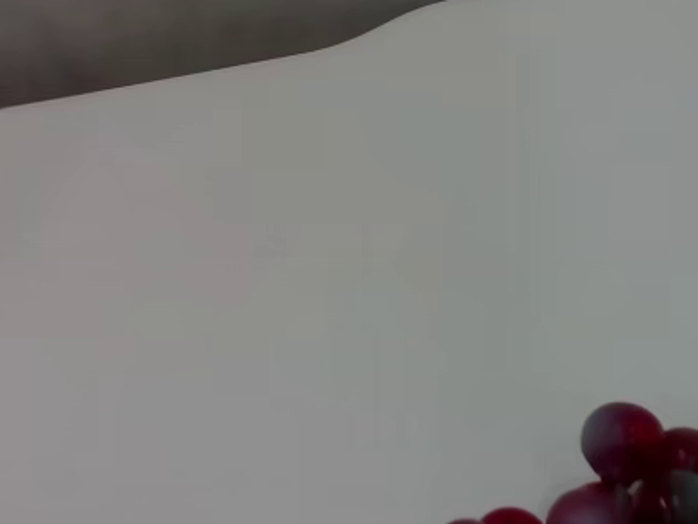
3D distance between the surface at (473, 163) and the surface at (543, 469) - 16 centimeters
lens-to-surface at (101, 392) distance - 37 centimeters
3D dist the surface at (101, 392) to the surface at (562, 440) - 16 centimeters
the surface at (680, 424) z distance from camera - 30 centimeters
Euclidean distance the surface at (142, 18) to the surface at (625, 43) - 24 centimeters
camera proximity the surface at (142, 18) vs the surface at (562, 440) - the surface at (562, 440)
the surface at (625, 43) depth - 46 centimeters
